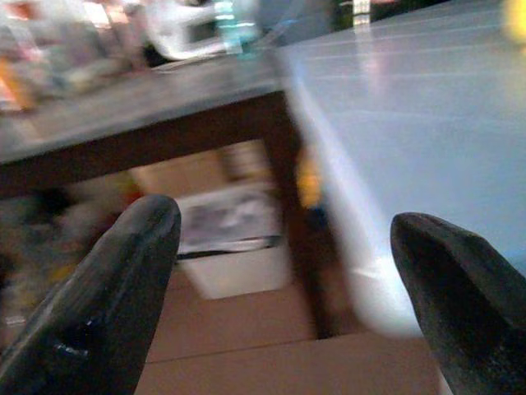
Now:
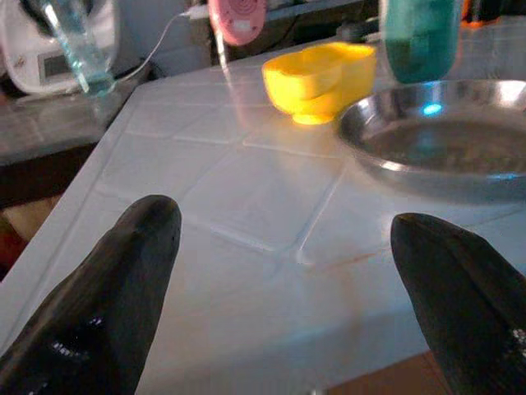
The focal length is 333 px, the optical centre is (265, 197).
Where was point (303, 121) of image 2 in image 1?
out of view
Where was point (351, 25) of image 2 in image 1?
out of view
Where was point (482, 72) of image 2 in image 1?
out of view
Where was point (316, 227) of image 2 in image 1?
out of view
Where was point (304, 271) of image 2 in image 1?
out of view
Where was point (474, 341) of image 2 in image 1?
on the gripper
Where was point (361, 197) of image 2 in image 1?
out of view
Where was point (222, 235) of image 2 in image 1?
out of view
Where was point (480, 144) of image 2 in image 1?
out of view
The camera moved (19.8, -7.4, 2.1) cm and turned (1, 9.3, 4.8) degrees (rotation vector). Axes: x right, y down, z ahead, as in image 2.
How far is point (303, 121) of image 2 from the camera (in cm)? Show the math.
In image 1: out of view, so can't triangulate
Depth by eye ≈ 33.5 cm
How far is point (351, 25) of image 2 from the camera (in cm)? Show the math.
In image 1: out of view, so can't triangulate
Depth by eye ≈ 63.1 cm
